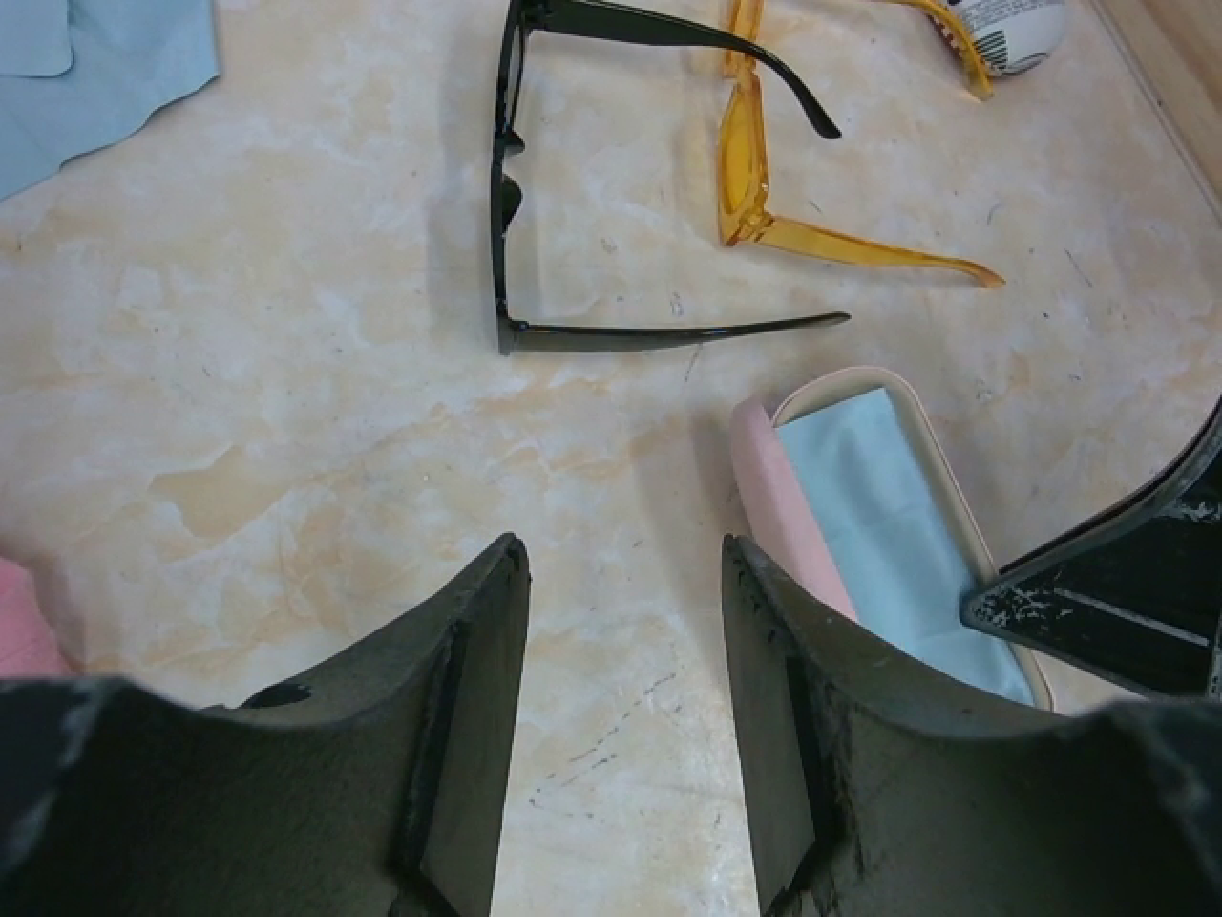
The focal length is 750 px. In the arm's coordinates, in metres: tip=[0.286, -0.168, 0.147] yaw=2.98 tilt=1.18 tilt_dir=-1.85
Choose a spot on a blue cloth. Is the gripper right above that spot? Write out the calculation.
Blue cloth: pixel (905, 574)
Spot straight below the gripper: (532, 614)
Offset right in the picture ≈ 0.137 m
Offset up in the picture ≈ 0.016 m
Picture right, in the arm's axes = (cos(yaw), sin(yaw)) = (cos(2.98), sin(2.98)) = (-0.987, 0.161)
Picture up, in the arm's axes = (-sin(yaw), cos(yaw)) = (-0.161, -0.987)
Move = offset right · picture right + offset up · picture up = 0.137 · (-0.987, 0.161) + 0.016 · (-0.161, -0.987) = (-0.138, 0.006) m
Goal = tip + move = (0.286, -0.168) + (-0.138, 0.006) = (0.148, -0.162) m
Length of the move = √((-0.138)² + 0.006²) = 0.138 m
Lined up (within 0.02 m)? 0.138 ≥ 0.02, so no
